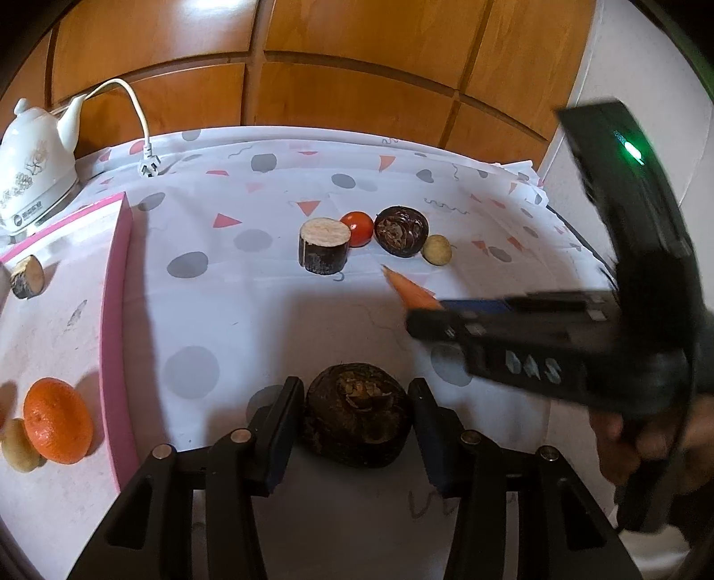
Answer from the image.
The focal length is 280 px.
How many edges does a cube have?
A cube has 12 edges.
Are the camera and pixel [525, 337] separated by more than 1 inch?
yep
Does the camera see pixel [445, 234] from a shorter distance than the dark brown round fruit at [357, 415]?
nope
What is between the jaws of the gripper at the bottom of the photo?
A dark brown, wrinkled round item is between the jaws.
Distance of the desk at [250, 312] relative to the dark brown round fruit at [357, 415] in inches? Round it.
4 inches
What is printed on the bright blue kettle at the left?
The kettle is white, not blue.
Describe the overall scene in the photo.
A table covered with a patterned cloth has several small food-like items on it, with a pink-edged tray on the left. A kettle stands in the back left corner in front of wooden panels. A hand holds a black device on the right.
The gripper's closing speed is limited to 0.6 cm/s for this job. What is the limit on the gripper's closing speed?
The closing speed is limited to 0.6 cm/s.
